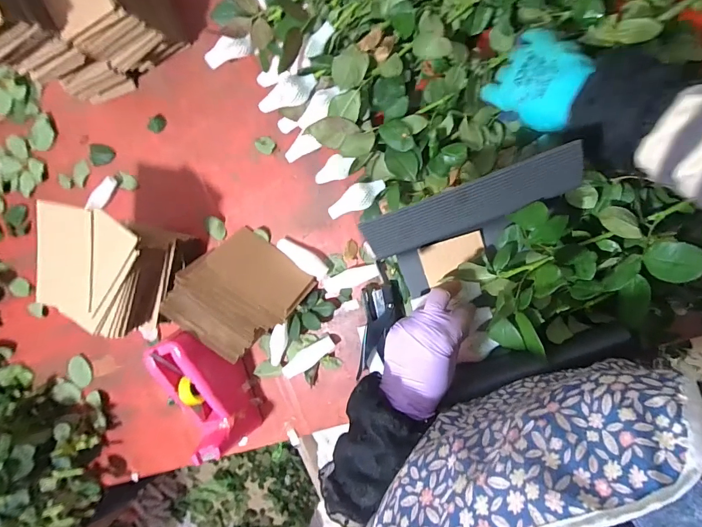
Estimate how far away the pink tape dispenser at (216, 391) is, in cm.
58.3
